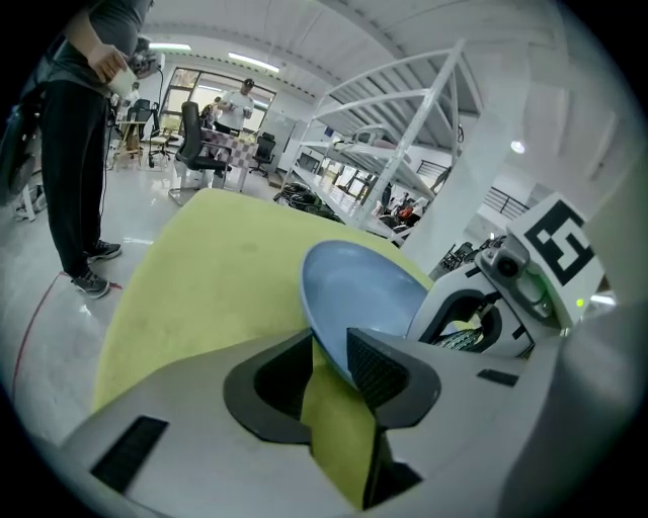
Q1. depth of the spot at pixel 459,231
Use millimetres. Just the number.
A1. 868

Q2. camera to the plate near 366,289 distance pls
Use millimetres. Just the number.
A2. 234

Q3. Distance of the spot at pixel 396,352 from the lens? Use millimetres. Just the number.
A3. 70

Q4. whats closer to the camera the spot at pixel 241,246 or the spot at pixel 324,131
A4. spot at pixel 241,246

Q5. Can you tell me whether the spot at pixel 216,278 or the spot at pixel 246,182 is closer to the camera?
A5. spot at pixel 216,278

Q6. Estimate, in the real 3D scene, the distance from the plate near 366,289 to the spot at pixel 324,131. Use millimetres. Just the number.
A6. 6216

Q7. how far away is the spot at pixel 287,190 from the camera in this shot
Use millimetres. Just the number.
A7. 2183

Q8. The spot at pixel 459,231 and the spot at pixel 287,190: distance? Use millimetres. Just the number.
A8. 2184

